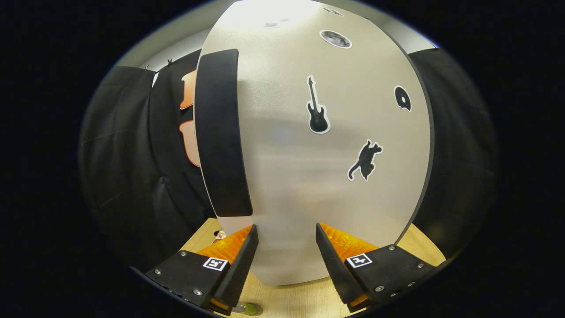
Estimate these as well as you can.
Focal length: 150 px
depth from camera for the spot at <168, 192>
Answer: The estimated depth of the spot at <168, 192> from the camera is 18.2 inches.
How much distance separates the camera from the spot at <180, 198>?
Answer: Relative to the camera, the spot at <180, 198> sits at a depth of 20.4 inches.
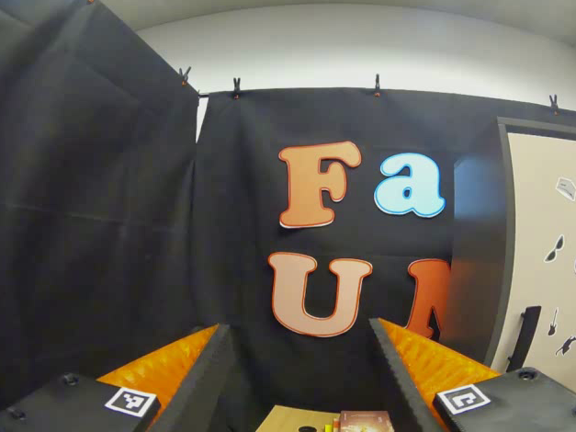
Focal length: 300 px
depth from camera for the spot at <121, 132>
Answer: The estimated depth of the spot at <121, 132> from the camera is 26.1 inches.
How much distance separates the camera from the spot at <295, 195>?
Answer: Relative to the camera, the spot at <295, 195> sits at a depth of 36.8 inches.
